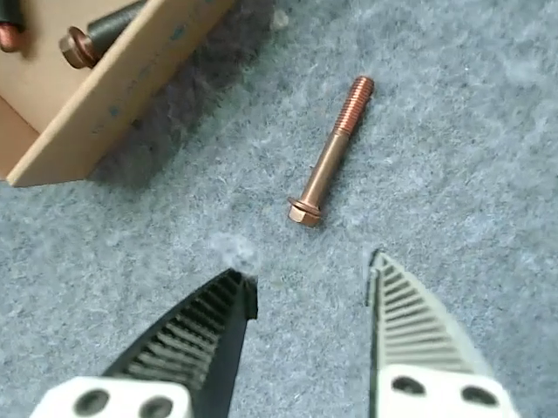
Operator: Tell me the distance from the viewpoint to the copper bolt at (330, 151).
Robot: Roughly 0.185 m from the viewpoint.
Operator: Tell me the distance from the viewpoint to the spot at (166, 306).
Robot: Roughly 0.211 m from the viewpoint.
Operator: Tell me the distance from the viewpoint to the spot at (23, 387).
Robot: Roughly 0.229 m from the viewpoint.
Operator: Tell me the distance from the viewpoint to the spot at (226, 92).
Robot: Roughly 0.194 m from the viewpoint.
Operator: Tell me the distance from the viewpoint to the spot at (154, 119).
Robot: Roughly 0.200 m from the viewpoint.
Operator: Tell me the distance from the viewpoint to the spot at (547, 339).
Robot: Roughly 0.191 m from the viewpoint.
